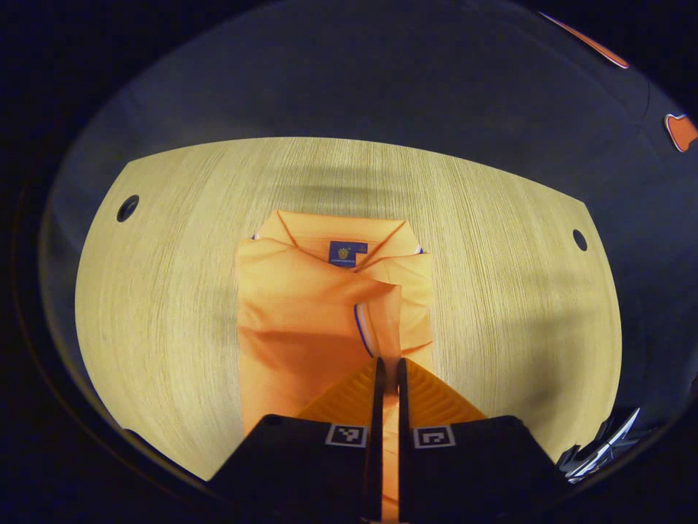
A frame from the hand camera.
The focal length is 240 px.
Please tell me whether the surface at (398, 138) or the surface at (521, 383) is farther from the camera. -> surface at (398, 138)
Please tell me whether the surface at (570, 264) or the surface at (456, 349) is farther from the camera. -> surface at (570, 264)
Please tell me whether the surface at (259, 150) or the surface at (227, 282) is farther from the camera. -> surface at (259, 150)
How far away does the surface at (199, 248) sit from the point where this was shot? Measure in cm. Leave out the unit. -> 25.9
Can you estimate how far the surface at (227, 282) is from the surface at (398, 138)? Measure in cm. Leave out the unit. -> 32.7
